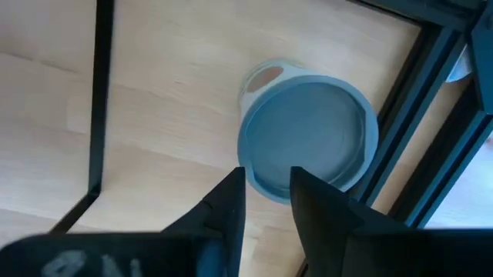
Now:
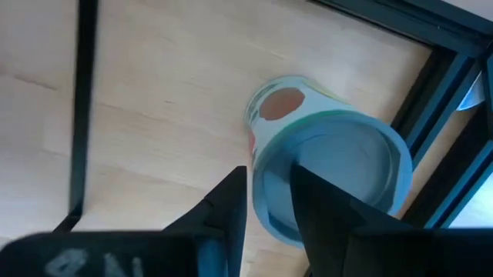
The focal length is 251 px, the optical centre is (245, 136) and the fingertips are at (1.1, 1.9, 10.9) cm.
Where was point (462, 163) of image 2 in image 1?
[455, 134]
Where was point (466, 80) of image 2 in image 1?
[453, 52]
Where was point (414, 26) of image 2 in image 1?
[403, 4]
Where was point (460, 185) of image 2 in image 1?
[452, 157]
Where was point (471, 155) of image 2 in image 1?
[463, 125]
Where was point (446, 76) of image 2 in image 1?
[434, 49]
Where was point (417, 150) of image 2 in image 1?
[410, 122]
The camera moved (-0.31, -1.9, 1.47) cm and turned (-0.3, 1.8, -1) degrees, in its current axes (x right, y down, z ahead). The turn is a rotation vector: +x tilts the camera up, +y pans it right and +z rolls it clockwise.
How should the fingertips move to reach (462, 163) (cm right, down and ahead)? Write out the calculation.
Same point in image 1: (455, 134)
Lens distortion: small
Without the rotation = (455, 134) rotated by (0.3, -1.8, 1) degrees = (442, 136)
Parallax in y = 136 - 163 = -27 px
Pixels from centre = 136 - 136 = 0 px
Depth = (focal length * move down - pixels from centre * move ahead) / parallax = (251 * (-1.9) - 0 * 1.47) / (-27) = (-476.9 - 0) / (-27) = -476.9 / (-27) = 17.7 cm
Right of the camera ≈ 15.5 cm
Down from the camera ≈ 2.0 cm
From the fingertips = (right, down, depth) - fingertips = (15.5, 2.0, 17.7) - (1.1, 1.9, 10.9) = (14.4, 0.1, 6.8) cm
Between the fingers? no
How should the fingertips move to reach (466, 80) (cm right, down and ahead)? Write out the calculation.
Same point in image 1: (453, 52)
Lens distortion: small
Without the rotation = (453, 52) rotated by (0.3, -1.8, 1) degrees = (442, 56)
Parallax in x = 442 - 466 = -24 px
Pixels from centre = 442 - 245 = 197 px
Depth = (focal length * move right - pixels from centre * move ahead) / parallax = (251 * (-0.31) - 197 * 1.47) / (-24) = (-77.81 - 289.59) / (-24) = -367.4 / (-24) = 15.3 cm
Right of the camera ≈ 13.7 cm
Down from the camera ≈ -3.4 cm
From the fingertips = (right, down, depth) - fingertips = (13.7, -3.4, 15.3) - (1.1, 1.9, 10.9) = (12.6, -5.3, 4.4) cm
Between the fingers? no
